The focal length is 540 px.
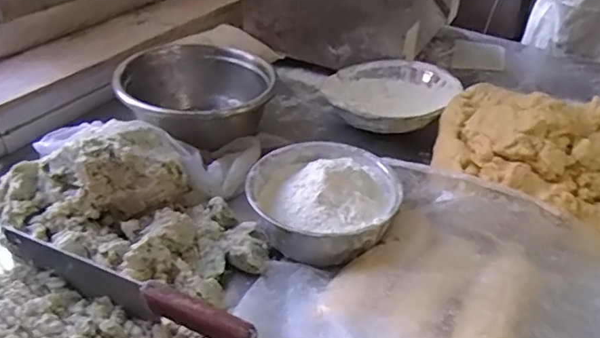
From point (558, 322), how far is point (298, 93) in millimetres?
619

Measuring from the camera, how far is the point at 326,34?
105.0 centimetres

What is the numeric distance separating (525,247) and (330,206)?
0.25 meters

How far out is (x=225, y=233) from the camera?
674 millimetres

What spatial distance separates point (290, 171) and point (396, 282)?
224 millimetres

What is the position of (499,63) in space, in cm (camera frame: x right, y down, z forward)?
(43.6, -22.9, 117.0)

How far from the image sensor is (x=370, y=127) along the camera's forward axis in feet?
2.83

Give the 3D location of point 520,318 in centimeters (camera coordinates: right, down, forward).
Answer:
(24.0, 16.3, 56.9)

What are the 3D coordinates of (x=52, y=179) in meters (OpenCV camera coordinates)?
(-0.302, 0.014, 0.675)

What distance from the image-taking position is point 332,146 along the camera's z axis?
2.468 feet

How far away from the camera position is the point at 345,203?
2.181ft

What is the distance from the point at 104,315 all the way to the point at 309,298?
0.21 meters

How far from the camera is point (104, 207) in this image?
0.66 m

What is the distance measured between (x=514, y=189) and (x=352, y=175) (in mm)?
213

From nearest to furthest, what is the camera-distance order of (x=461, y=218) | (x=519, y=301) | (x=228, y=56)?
1. (x=519, y=301)
2. (x=461, y=218)
3. (x=228, y=56)

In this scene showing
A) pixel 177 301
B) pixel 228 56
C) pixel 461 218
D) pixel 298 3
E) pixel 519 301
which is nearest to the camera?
pixel 177 301

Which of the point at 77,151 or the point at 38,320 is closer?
the point at 38,320

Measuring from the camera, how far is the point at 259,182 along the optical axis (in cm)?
71.9

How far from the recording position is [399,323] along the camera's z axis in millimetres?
541

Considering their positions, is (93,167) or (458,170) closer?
(93,167)

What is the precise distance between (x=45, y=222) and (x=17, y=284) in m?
0.09

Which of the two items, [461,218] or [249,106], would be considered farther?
[249,106]

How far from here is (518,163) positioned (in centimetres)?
71.1
